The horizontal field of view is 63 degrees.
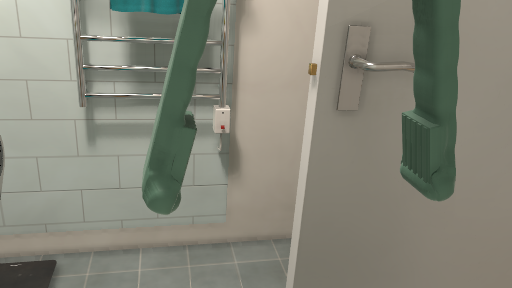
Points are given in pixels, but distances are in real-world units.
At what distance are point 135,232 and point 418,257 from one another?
1.255m

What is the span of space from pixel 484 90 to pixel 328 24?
14.38 inches

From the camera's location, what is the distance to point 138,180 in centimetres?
173.2

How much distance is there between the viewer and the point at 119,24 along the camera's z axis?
149.7 cm

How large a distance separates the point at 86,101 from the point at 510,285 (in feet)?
4.650

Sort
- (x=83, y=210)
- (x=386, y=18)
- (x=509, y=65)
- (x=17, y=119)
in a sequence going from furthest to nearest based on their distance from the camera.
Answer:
(x=83, y=210) → (x=17, y=119) → (x=509, y=65) → (x=386, y=18)

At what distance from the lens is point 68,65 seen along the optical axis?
1.511 metres

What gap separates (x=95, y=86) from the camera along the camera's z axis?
5.112ft

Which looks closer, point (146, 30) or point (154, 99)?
point (146, 30)

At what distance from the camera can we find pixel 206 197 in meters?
1.829

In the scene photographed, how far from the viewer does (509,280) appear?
1.061 meters

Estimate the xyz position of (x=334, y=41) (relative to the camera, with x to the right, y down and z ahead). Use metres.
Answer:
(0.133, -0.174, 0.709)

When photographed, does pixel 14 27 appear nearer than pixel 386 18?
No

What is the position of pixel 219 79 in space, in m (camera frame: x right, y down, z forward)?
(-0.136, -0.241, 1.566)

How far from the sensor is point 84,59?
1.515 meters

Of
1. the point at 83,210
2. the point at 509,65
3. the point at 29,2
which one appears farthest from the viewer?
the point at 83,210

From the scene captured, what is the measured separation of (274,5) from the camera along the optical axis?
1.591 metres

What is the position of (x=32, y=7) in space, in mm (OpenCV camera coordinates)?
(-758, -463, 1419)

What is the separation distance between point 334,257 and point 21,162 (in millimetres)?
1294

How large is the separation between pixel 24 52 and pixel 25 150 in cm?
37.3

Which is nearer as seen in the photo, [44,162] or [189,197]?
[44,162]

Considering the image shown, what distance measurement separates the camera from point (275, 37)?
1637 mm

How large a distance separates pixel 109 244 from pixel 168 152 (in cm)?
180.6
